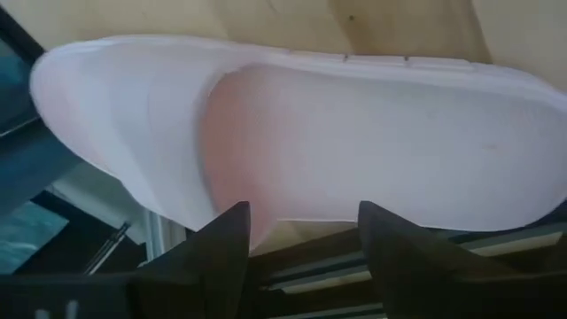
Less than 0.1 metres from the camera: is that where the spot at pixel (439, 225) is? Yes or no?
No.

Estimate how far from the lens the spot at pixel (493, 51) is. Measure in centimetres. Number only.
11.5

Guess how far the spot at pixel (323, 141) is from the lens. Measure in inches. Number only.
6.0

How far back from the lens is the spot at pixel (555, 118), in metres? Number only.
0.114

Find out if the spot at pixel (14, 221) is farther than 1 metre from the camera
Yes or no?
Yes.

